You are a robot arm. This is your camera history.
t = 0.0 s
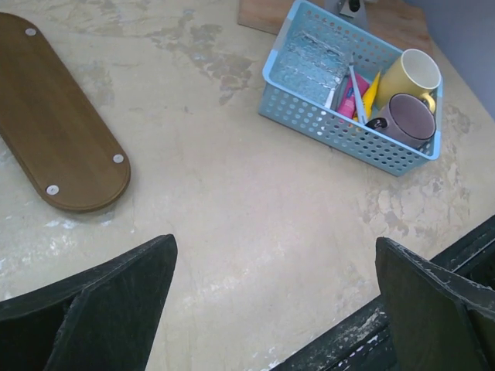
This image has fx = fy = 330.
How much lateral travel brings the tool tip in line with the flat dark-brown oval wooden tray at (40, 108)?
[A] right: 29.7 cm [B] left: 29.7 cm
B
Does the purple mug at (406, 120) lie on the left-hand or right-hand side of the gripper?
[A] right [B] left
A
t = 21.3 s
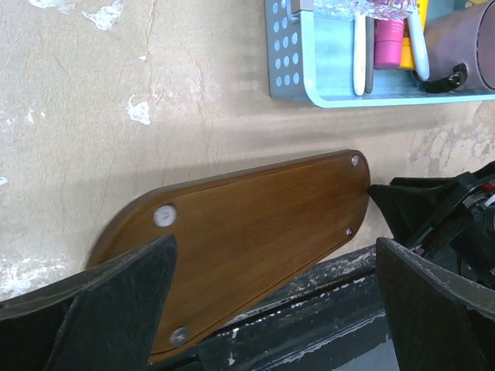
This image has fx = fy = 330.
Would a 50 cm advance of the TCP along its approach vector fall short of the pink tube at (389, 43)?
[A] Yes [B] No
B
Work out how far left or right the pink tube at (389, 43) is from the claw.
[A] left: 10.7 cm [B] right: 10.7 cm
B
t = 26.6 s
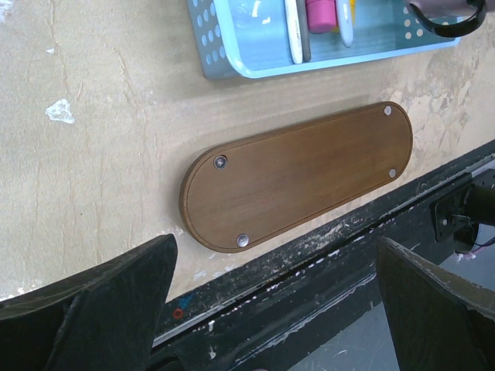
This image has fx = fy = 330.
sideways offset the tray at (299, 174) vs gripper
right: 1.6 cm
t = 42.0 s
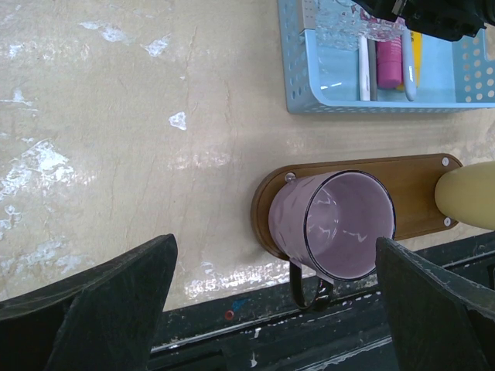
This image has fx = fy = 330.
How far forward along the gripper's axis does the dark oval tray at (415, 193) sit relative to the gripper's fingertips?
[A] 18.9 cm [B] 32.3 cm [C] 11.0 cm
A
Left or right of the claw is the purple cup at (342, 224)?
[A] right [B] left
A
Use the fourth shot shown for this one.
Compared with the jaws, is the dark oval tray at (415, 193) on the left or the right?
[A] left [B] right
B
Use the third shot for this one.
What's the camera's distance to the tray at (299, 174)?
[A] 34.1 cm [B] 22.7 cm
A
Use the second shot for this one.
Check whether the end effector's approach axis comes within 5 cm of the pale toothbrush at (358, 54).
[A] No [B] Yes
A
